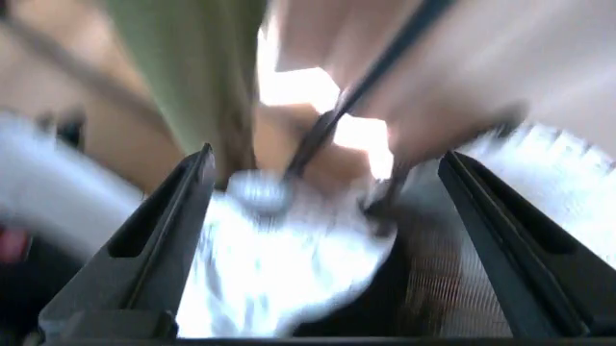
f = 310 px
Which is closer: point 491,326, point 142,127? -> point 491,326
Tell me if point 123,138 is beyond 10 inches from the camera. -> yes
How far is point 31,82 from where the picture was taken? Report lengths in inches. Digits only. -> 24.7
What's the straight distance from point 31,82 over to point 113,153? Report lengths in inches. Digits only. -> 8.6
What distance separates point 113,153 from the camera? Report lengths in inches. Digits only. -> 25.2
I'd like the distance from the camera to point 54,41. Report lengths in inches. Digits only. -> 25.4
